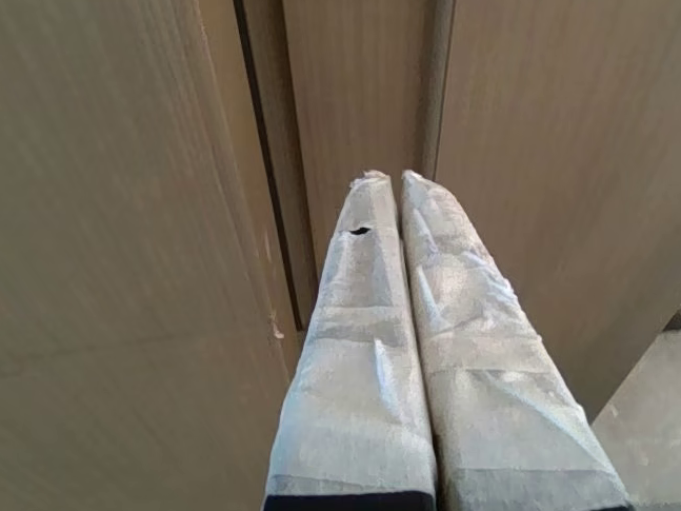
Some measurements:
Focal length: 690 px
* **farther from camera (pixel (526, 58) vs pixel (606, 200)):** Pixel (606, 200)
* **pixel (584, 40) z distance from camera:** 25.6 cm
* **pixel (645, 225) distance from lens:** 36.8 cm
* **pixel (482, 6) depth:** 23.8 cm
* **distance to pixel (655, 387) minus distance to pixel (525, 126):** 50.2 cm
